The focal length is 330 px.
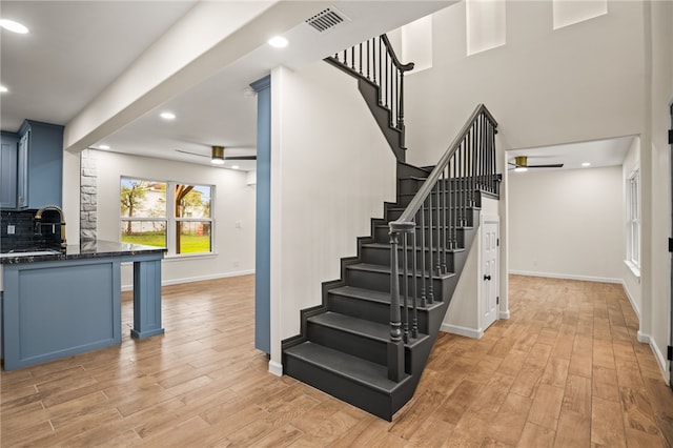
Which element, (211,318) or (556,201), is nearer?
(211,318)

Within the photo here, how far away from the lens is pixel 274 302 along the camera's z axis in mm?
2801

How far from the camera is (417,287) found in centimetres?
289

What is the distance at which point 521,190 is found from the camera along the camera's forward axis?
8.02m

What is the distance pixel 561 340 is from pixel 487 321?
74 cm

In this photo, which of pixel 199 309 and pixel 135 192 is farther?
pixel 135 192

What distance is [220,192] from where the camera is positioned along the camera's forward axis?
297 inches

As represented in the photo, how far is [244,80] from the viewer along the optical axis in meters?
2.99

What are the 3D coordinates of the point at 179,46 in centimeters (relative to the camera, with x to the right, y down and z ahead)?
(-113, -127, 239)

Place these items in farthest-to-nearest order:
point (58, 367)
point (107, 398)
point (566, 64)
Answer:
1. point (566, 64)
2. point (58, 367)
3. point (107, 398)

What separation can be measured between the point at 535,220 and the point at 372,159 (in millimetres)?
5877

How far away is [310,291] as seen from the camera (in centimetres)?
306

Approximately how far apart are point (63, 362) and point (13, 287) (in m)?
0.78

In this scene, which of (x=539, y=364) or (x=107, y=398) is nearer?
(x=107, y=398)

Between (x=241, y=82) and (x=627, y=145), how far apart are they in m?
5.64

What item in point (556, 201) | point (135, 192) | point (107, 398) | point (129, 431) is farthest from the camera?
point (556, 201)

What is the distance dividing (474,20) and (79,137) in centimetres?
563

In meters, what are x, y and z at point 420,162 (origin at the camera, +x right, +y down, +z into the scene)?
(1.28, -0.94, 5.11)

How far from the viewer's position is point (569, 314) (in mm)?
4613

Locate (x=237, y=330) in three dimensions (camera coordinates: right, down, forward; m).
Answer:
(-1.16, 1.24, 3.87)

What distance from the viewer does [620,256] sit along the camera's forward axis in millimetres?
6910

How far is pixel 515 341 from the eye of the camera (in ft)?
11.8

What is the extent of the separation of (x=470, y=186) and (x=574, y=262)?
551 cm
